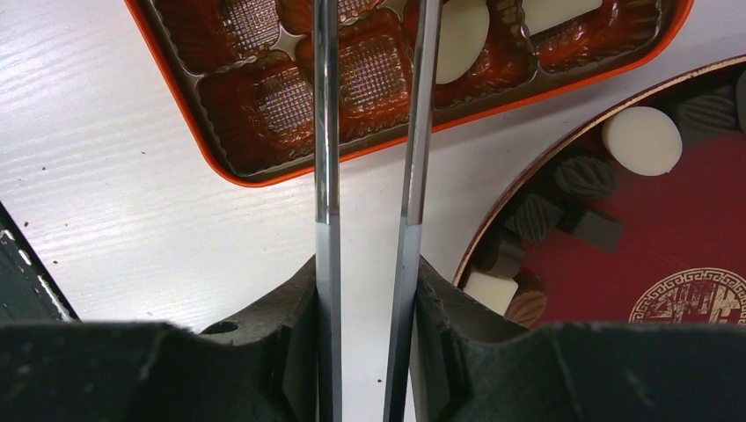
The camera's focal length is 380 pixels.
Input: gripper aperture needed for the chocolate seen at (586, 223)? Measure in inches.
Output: 0.6 inches.
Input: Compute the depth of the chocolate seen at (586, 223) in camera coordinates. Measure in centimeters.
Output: 18.5 centimeters.
